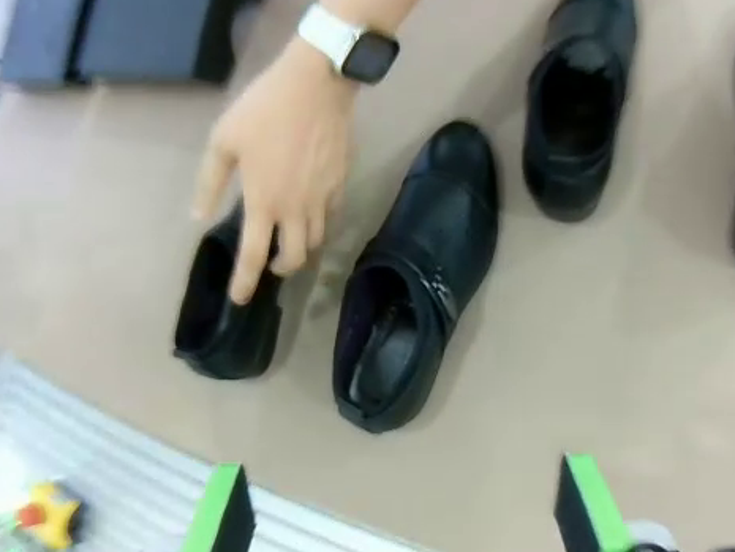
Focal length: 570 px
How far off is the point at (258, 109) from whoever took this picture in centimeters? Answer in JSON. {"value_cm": 36.4}
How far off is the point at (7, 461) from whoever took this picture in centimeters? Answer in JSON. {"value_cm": 78.5}
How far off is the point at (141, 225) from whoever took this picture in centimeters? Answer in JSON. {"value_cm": 62.3}
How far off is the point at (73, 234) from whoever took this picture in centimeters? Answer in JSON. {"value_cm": 66.6}
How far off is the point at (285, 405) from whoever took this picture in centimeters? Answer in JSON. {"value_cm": 51.7}
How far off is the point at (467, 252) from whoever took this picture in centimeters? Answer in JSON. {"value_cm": 44.6}
